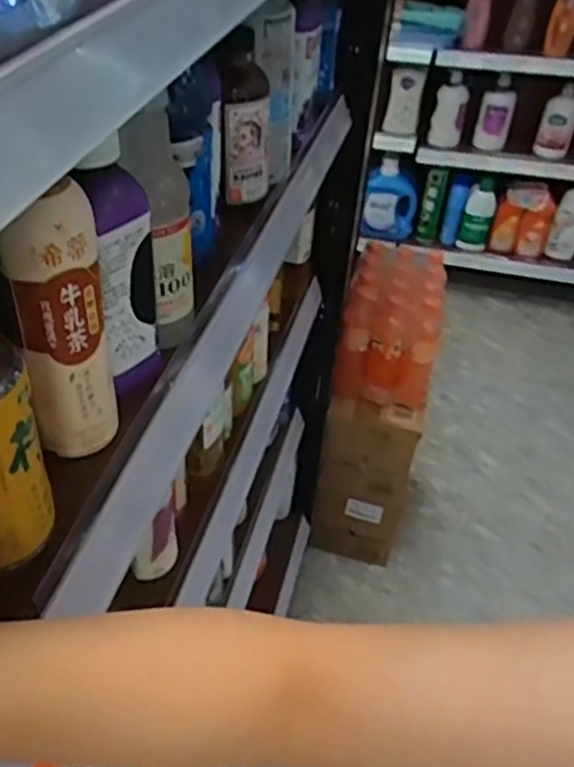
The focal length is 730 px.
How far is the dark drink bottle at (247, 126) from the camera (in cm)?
69.8
